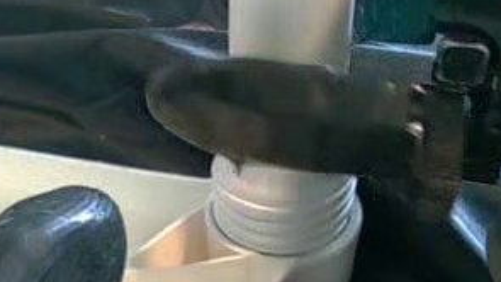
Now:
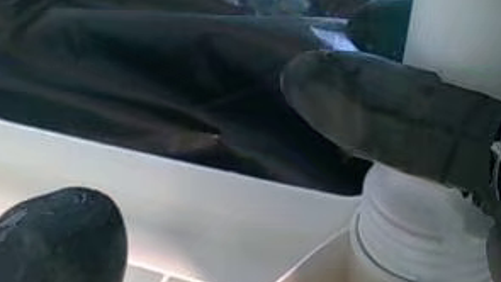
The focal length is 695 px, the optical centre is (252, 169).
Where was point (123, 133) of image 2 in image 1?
[18, 134]
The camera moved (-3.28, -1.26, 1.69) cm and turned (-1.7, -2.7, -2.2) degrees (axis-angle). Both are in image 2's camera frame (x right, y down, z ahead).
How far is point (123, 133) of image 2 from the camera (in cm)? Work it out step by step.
Match in image 1: (18, 134)
Lens distortion: small
Corrected for the turn = (18, 134) rotated by (1.7, 2.7, 2.2) degrees = (55, 106)
Disparity in x = 55 - 123 = -68 px
Pixels from centre = 55 - 252 = -197 px
Depth = (focal length × move right - pixels from centre × move ahead) / disparity = (695 × (-3.28) - (-197) × 1.69) / (-68) = (-2279.6 - (-332.93)) / (-68) = -1946.67 / (-68) = 28.6 cm
